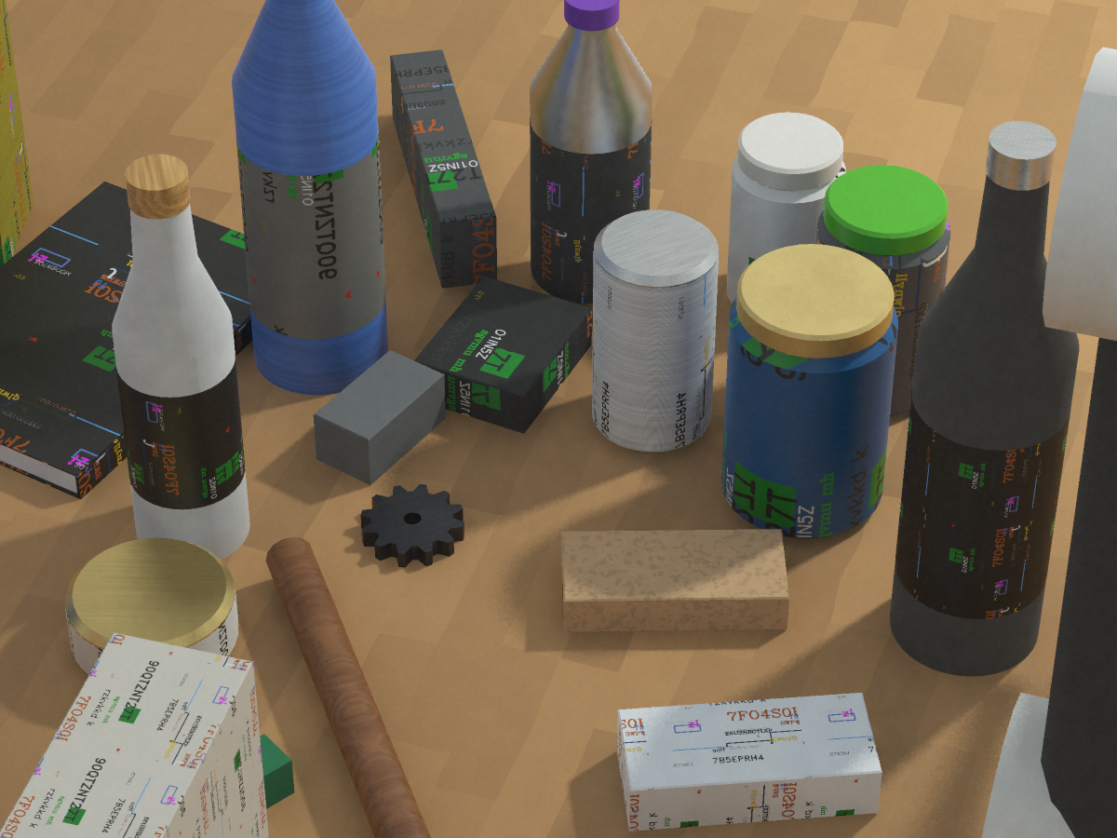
Q1. Is the can near (653, 331) less than 0.7 m from the camera? (yes/no)
A1. no

Q2. Measure the can near (653, 331) to the gear near (412, 525), straight line. Use a full sentence.
A2. A straight line from the can near (653, 331) to the gear near (412, 525) would be 0.16 m long.

Q3. i need the depth for the bottle near (986, 434)
Use a full sentence.
A3. The bottle near (986, 434) lies at roughly 1.42 m from the camera.

